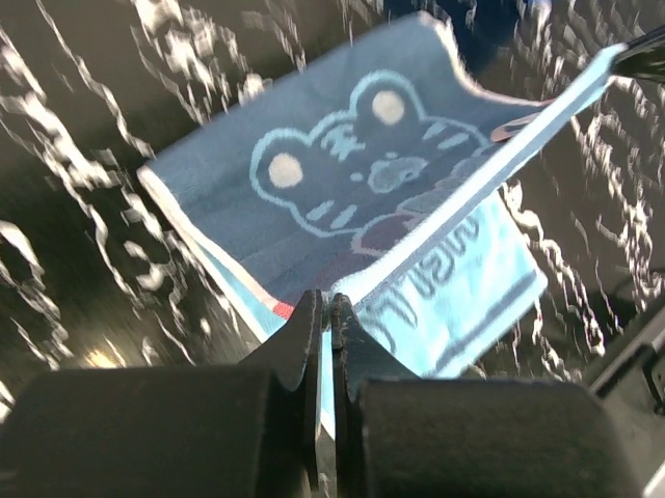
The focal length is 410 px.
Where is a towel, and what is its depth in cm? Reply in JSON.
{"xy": [315, 187], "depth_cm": 29.6}
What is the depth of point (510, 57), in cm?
38.9
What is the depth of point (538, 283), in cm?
39.4
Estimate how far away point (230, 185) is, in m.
0.281
